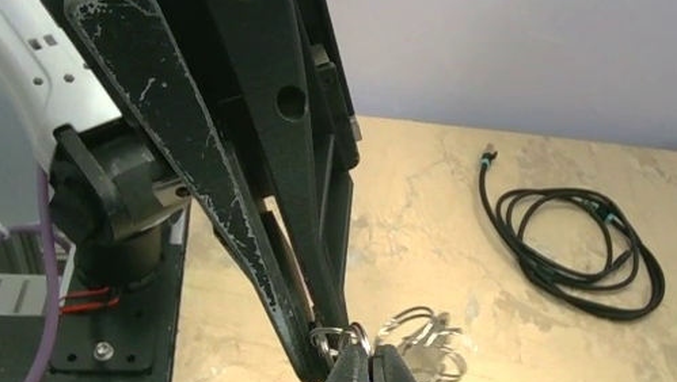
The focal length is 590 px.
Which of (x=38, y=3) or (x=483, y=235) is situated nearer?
(x=38, y=3)

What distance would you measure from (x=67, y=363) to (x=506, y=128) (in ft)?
1.973

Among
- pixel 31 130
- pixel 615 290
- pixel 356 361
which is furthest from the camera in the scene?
pixel 615 290

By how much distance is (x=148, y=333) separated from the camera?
0.453 m

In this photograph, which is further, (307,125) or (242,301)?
(242,301)

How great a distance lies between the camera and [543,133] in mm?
808

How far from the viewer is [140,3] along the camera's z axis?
14.5 centimetres

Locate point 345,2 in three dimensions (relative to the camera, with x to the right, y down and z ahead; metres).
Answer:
(0.009, -0.205, 0.660)

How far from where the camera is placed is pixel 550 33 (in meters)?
0.710

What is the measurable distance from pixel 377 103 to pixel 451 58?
10.5 cm

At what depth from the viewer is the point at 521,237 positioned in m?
0.615

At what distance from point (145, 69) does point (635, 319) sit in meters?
0.560

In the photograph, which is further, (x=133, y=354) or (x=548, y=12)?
(x=548, y=12)

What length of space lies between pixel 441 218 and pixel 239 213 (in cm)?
47.4

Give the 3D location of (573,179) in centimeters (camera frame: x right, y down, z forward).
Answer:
(29.3, -1.4, 71.8)

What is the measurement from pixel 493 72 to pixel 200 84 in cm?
63.5

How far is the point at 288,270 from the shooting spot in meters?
0.174

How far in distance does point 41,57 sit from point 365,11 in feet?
1.206

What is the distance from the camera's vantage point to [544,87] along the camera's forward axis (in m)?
0.760

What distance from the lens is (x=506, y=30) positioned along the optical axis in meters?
0.703

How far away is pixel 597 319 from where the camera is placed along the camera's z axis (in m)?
0.554

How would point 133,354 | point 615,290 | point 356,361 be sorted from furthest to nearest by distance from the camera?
point 615,290 → point 133,354 → point 356,361

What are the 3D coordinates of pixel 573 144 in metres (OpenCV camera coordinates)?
(0.315, -0.063, 0.774)
